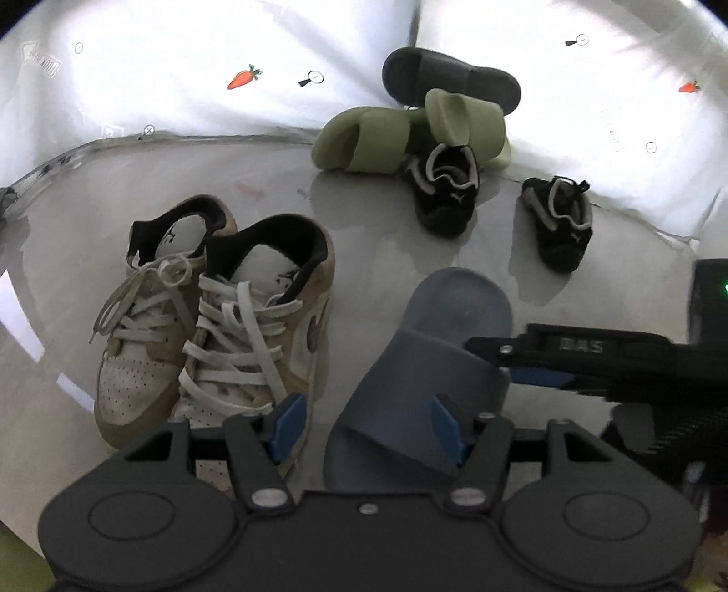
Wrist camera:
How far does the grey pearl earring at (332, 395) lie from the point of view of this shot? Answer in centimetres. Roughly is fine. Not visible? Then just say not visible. not visible
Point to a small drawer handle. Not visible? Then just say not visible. not visible
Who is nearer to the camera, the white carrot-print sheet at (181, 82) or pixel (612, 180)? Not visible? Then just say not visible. the white carrot-print sheet at (181, 82)
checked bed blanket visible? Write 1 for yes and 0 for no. 0
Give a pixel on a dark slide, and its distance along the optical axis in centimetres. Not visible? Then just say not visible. (450, 77), 42cm
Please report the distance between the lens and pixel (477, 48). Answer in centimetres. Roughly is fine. ~42cm
